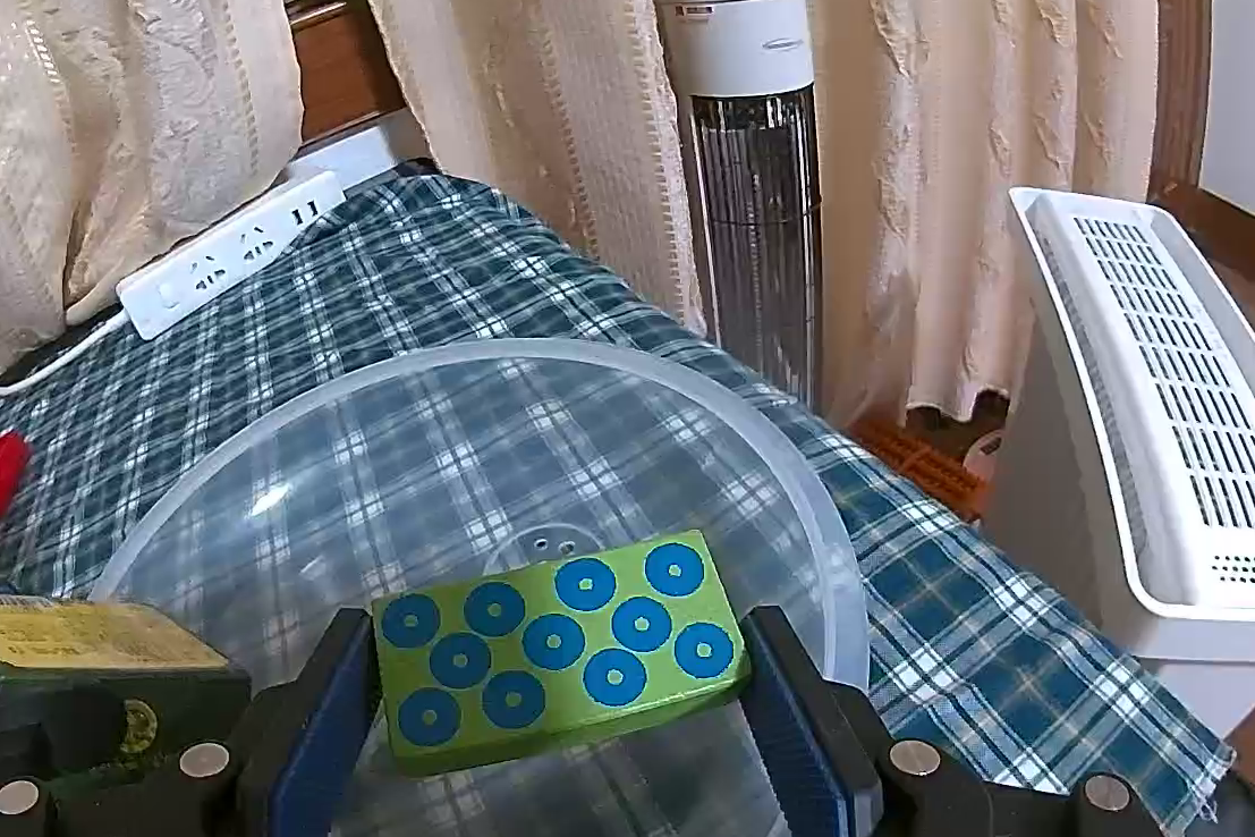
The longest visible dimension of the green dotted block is 5.9 centimeters.
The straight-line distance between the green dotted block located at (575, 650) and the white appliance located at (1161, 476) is 40.3 centimeters.
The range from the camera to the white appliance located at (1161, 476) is 30.3 centimeters.
